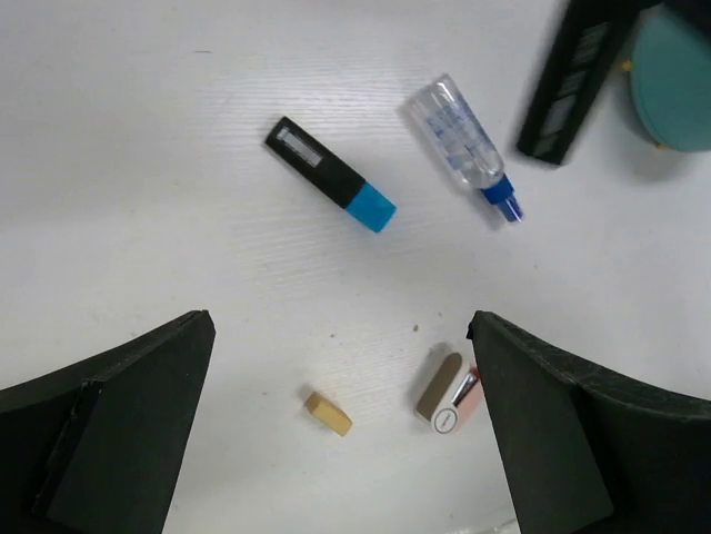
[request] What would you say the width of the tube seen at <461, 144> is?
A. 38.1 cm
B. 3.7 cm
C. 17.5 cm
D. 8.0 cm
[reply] B
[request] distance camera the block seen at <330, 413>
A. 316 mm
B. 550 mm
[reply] A
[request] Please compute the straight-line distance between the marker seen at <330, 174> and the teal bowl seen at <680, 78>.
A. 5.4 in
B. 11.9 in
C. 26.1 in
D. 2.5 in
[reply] B
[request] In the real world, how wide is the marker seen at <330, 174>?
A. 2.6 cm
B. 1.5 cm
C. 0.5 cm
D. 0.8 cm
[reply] A
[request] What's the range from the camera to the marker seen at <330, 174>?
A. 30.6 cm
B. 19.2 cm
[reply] A
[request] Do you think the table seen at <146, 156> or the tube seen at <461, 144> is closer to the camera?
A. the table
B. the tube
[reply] A
